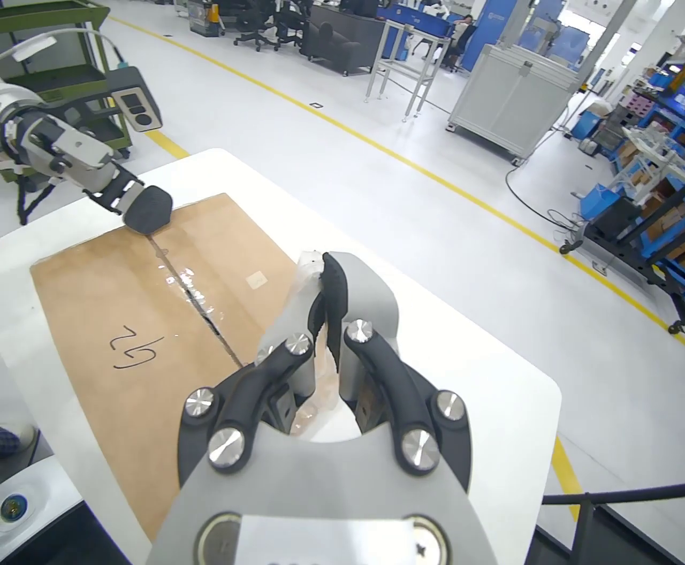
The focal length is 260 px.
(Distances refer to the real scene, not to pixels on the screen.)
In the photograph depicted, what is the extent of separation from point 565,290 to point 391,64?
10.106ft

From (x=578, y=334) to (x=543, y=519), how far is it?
3.422 ft

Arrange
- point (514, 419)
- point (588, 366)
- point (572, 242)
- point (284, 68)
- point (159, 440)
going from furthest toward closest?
point (284, 68) > point (572, 242) > point (588, 366) > point (514, 419) > point (159, 440)

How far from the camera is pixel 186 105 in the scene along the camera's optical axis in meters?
2.125

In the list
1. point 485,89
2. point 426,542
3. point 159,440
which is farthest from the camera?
point 485,89

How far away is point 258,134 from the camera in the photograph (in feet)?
6.826

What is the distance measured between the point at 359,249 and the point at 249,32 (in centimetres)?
469.9

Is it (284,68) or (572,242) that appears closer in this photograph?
(572,242)

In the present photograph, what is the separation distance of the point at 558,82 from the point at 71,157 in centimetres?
359.1

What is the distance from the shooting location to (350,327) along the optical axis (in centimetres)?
8.5

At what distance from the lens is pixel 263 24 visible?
3438mm

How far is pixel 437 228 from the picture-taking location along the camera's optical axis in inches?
69.97

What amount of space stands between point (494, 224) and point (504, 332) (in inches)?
39.76

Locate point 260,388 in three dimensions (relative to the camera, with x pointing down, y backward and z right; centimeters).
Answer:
(3.3, -7.3, -2.1)

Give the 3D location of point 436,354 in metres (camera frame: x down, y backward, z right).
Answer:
(0.147, -0.454, 0.189)

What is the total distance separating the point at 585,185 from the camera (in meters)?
2.913

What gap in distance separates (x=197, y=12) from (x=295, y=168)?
3.349 m

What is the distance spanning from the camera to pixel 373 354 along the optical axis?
0.079 metres

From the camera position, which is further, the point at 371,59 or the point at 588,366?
the point at 371,59

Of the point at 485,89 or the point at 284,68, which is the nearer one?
the point at 485,89

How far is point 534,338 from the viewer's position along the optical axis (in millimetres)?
1321

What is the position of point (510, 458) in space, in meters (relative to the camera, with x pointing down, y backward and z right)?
(0.289, -0.369, 0.280)

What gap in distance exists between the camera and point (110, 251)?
28.1cm
